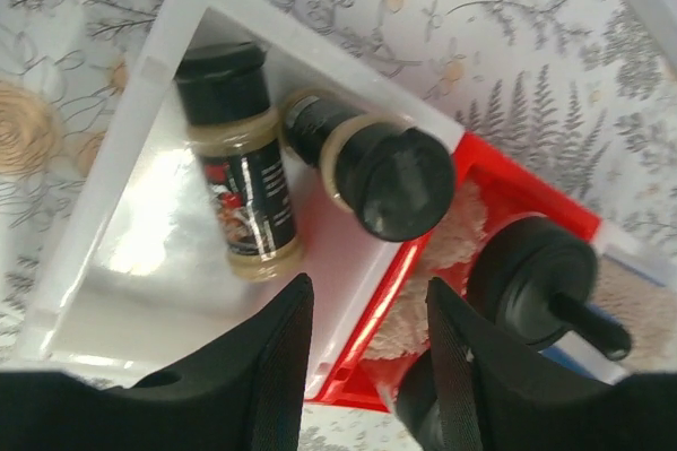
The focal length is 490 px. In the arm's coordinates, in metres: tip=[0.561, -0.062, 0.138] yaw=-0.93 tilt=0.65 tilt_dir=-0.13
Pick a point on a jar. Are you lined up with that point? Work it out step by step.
Jar: at (222, 84)
Spot straight below the gripper: (282, 191)
Error right in the picture: about -0.021 m
Error up in the picture: about 0.049 m
Picture right, in the arm's axes = (cos(yaw), sin(yaw)) = (cos(-0.93), sin(-0.93)) = (0.598, -0.802)
Picture up, in the arm's axes = (-sin(yaw), cos(yaw)) = (0.802, 0.598)
Move = error right * picture right + error up * picture up = -0.021 * (0.598, -0.802) + 0.049 * (0.802, 0.598) = (0.027, 0.046) m
Target = tip + move = (0.561, -0.062) + (0.027, 0.046) = (0.588, -0.016) m
Length of the move = sqrt(0.027^2 + 0.046^2) = 0.053 m
Lined up (within 0.02 m)? 0.053 >= 0.02, so no
